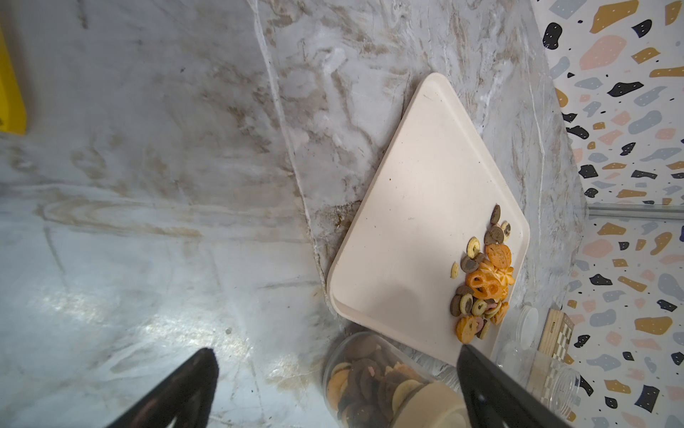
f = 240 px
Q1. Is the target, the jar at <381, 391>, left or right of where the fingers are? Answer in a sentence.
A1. The jar at <381, 391> lies to the gripper's right.

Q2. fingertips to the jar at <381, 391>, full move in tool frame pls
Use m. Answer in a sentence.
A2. The hand-frame displacement from the fingertips to the jar at <381, 391> is 0.035 m right, 0.109 m down and 0.051 m forward.

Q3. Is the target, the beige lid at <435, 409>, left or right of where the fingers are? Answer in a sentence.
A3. The beige lid at <435, 409> lies to the gripper's right.

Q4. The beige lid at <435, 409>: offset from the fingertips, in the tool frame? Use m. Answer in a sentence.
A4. In the tool frame, the offset from the fingertips to the beige lid at <435, 409> is 0.067 m right, 0.092 m down and 0.030 m forward.

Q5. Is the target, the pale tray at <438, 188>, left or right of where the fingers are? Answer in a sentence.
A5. The pale tray at <438, 188> lies to the gripper's right.

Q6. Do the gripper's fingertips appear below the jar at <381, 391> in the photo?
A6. No.

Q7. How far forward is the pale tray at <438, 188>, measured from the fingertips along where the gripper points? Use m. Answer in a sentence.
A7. Moving straight along its axis, the tool tip reaches the level of the pale tray at <438, 188> after 0.223 m.

